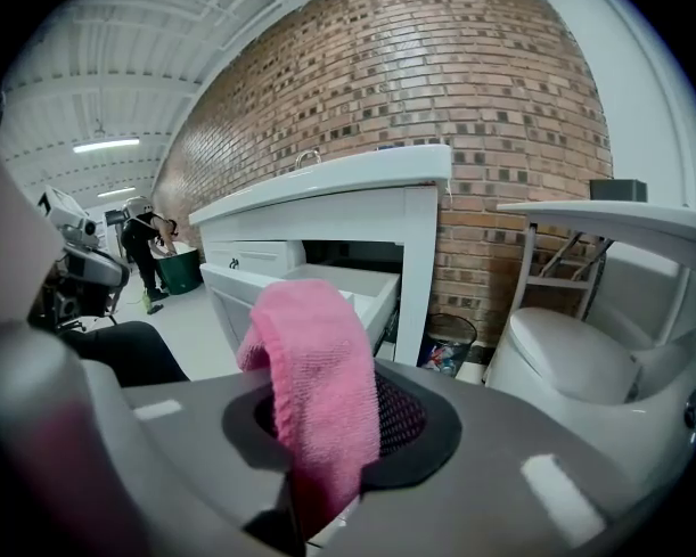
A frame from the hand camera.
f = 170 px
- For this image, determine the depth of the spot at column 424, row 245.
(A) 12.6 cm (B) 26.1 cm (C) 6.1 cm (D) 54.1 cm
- (B) 26.1 cm
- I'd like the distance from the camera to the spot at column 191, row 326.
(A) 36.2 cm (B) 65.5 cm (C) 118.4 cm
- (C) 118.4 cm
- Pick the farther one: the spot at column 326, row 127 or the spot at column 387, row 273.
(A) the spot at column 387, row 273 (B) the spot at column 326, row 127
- (B) the spot at column 326, row 127
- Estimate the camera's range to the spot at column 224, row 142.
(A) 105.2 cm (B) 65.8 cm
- (A) 105.2 cm
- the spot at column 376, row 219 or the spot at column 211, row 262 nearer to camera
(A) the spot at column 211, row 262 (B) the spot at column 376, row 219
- (B) the spot at column 376, row 219
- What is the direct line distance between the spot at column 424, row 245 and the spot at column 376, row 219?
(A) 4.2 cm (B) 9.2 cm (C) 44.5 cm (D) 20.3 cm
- (B) 9.2 cm
